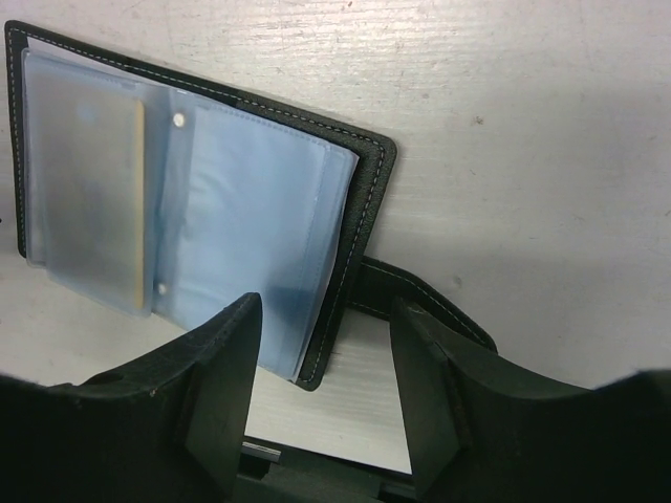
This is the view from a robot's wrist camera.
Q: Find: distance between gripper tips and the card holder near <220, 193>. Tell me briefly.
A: Measured at the fingertips, my distance to the card holder near <220, 193> is 0.054 m.
